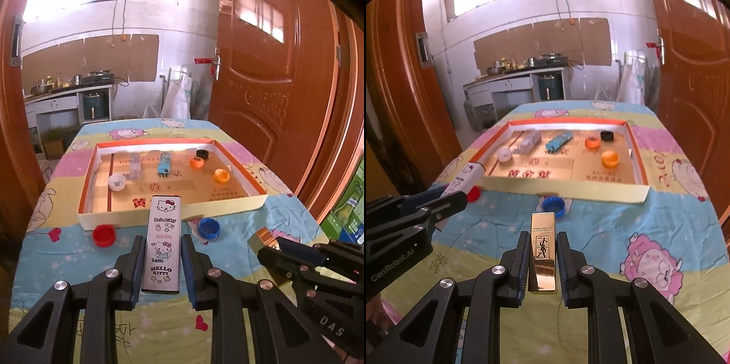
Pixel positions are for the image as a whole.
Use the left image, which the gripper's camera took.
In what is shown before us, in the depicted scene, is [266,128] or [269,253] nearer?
[269,253]

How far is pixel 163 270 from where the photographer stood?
99mm

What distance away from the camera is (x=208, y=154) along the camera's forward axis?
399 millimetres

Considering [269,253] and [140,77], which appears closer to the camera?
[269,253]

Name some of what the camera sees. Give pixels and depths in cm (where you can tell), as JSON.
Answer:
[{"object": "kitchen counter", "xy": [67, 95], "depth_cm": 122.7}, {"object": "blue cap", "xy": [209, 227], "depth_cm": 23.5}, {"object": "red cap", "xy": [103, 236], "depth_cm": 19.5}, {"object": "blue tube", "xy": [165, 165], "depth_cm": 32.8}, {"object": "black cap", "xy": [203, 154], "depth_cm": 39.4}, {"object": "clear bottle", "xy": [135, 167]}]

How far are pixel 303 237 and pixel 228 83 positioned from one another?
950 millimetres

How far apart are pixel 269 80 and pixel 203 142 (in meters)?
0.53

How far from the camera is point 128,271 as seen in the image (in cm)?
7.5

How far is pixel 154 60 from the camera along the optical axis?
1704 mm

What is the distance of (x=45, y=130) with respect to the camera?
1410 mm

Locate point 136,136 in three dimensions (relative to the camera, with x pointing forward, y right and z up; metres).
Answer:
(0.491, -0.134, 0.139)

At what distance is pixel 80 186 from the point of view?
0.27 meters

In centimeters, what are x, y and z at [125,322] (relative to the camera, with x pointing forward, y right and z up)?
(11.9, -5.2, -13.7)

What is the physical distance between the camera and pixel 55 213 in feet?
0.69

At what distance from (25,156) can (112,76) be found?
152.3 cm

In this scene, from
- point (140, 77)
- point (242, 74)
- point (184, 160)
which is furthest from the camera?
point (140, 77)

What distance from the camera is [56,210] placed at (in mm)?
215

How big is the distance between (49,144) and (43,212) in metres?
1.76
